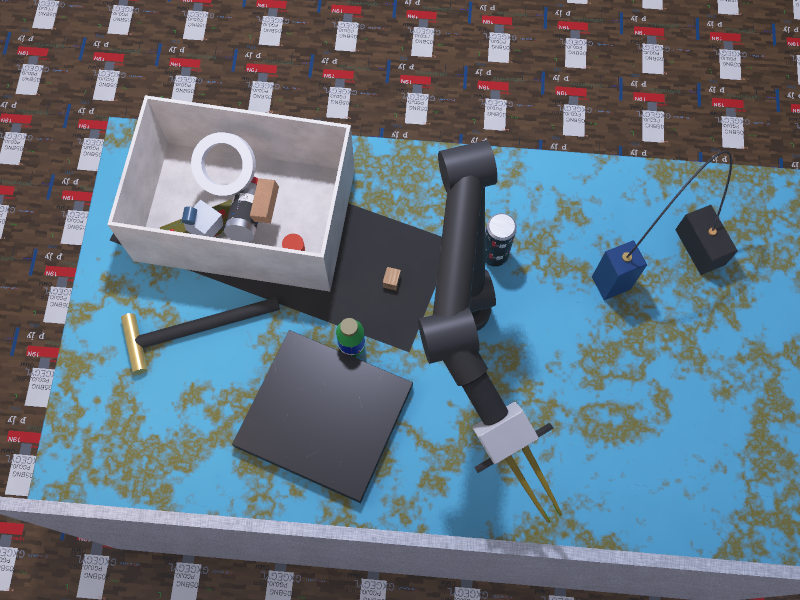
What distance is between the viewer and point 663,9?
2.718 m

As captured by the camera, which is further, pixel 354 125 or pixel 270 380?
pixel 354 125

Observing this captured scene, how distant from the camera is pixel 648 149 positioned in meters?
2.566

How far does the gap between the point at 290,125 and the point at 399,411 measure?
555mm

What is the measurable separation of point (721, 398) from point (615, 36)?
1.359m

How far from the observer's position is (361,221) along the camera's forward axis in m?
1.812

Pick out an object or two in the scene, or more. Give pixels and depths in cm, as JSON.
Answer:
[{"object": "block", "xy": [205, 221], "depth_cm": 170.4}, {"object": "hammer", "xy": [185, 329], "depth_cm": 171.3}]

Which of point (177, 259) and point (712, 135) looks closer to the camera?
point (177, 259)

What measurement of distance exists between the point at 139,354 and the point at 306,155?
490mm

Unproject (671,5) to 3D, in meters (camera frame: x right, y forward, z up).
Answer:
(0.787, 2.723, 0.853)

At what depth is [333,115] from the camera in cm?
260.0

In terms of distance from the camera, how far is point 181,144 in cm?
185.8

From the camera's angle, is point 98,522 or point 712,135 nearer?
point 98,522

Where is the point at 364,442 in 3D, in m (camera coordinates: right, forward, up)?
(-0.062, 1.642, -0.249)

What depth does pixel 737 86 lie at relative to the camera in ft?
8.638

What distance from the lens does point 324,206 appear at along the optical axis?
1.820 meters

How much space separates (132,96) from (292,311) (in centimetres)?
118.1

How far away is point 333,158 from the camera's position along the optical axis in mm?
1809
